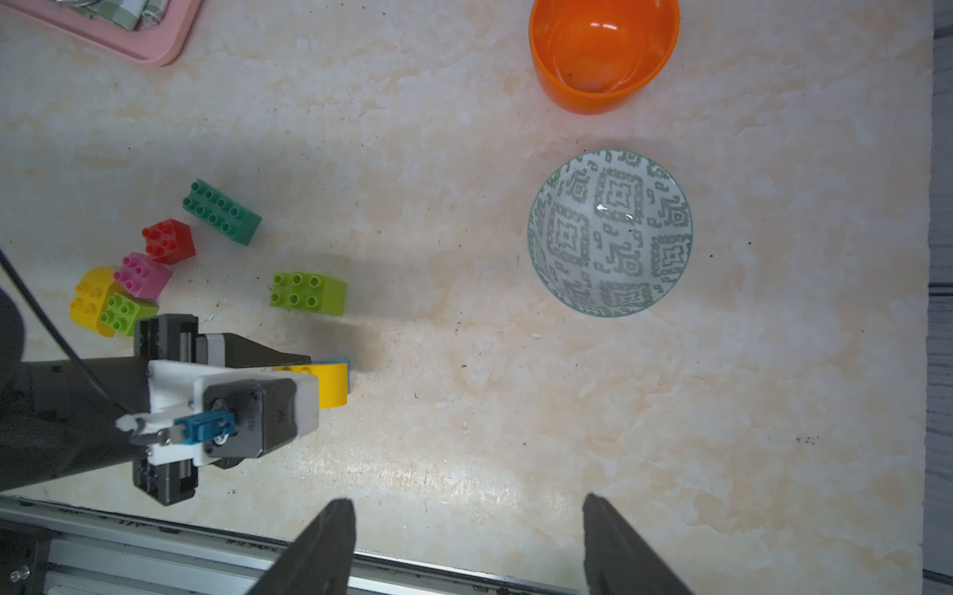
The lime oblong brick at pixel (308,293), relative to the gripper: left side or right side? Looks like left.
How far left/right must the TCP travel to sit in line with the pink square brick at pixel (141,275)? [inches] From here, 12.5 in left.
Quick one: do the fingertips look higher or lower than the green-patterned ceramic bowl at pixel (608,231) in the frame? The fingertips are lower in the frame.
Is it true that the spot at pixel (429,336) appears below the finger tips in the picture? No.
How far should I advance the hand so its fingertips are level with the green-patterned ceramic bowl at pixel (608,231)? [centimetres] Approximately 21.5 cm.
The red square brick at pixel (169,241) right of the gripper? No
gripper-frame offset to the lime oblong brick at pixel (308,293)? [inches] You'd move 5.6 in left, 1.0 in down and 8.1 in forward.
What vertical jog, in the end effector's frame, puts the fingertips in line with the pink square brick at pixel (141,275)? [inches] The gripper should go 0.9 in down.
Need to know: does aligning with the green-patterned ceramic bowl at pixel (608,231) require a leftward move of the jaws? No
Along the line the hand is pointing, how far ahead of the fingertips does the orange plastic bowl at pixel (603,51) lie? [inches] I'd say 11.2 in.
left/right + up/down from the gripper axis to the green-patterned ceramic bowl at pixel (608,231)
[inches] Move 4.4 in right and 0.9 in up.
